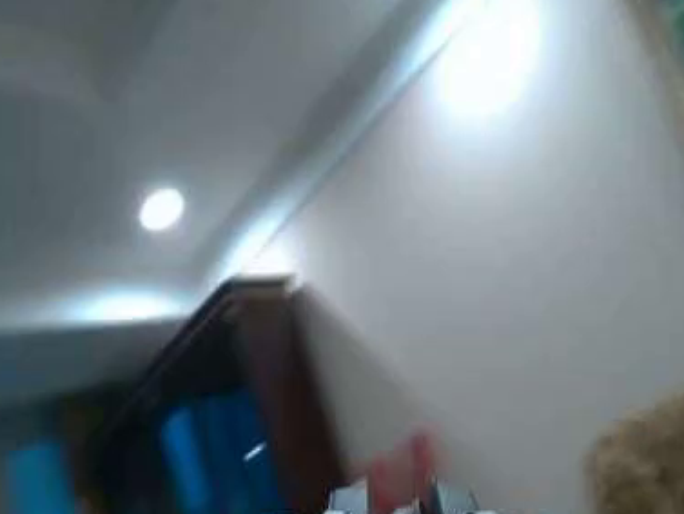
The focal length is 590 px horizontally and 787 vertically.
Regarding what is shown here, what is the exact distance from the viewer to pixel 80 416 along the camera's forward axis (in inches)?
139.87

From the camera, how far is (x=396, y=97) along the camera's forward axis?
2.730m

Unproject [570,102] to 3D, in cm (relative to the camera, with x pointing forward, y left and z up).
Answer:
(223.2, -87.1, 43.8)

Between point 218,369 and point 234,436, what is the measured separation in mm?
257

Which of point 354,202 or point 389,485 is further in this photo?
point 354,202

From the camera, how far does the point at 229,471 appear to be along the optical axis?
277.4cm

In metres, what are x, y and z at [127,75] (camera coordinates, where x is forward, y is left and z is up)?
(2.315, 0.811, 0.512)

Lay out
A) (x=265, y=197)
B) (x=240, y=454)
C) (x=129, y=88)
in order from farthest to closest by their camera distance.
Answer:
(x=265, y=197)
(x=240, y=454)
(x=129, y=88)

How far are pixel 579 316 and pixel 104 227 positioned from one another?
2.196 m

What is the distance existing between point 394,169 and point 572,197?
2.703 ft

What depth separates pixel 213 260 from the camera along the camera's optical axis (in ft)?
11.399

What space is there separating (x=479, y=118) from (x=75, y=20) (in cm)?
155.2

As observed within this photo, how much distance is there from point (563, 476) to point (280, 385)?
127.6 cm

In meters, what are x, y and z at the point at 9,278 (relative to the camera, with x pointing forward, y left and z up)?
(2.810, 1.549, -0.081)

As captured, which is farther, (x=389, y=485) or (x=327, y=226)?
(x=327, y=226)

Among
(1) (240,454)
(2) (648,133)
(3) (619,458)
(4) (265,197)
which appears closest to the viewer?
(3) (619,458)

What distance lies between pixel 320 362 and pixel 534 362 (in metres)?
1.112

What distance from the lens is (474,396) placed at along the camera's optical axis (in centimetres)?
243.5

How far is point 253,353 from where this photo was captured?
2694mm

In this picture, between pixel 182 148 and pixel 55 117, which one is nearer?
pixel 55 117

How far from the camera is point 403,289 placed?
8.757ft

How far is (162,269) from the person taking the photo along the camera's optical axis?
340.8 cm

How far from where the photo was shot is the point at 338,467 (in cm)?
276.8
